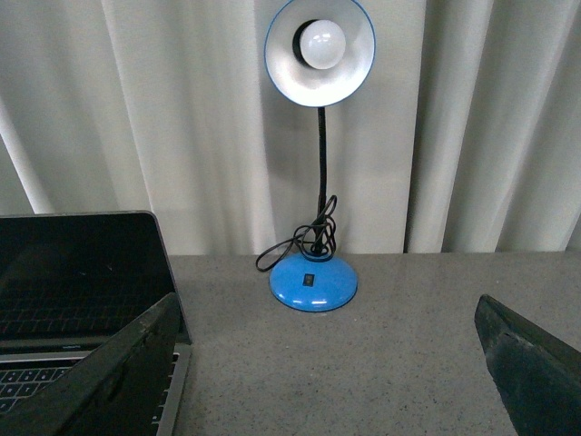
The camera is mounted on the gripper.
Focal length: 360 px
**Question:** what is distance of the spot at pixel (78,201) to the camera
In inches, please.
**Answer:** Approx. 24.7 in

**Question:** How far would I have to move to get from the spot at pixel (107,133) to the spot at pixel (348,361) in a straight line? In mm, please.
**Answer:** Approx. 504 mm

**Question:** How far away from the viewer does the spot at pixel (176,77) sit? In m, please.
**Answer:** Approx. 0.507 m

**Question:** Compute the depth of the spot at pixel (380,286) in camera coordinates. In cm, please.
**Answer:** Approx. 57.0 cm

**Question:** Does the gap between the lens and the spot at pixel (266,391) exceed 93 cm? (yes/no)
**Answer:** No

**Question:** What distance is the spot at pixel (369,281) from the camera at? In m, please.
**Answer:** Approx. 0.583 m

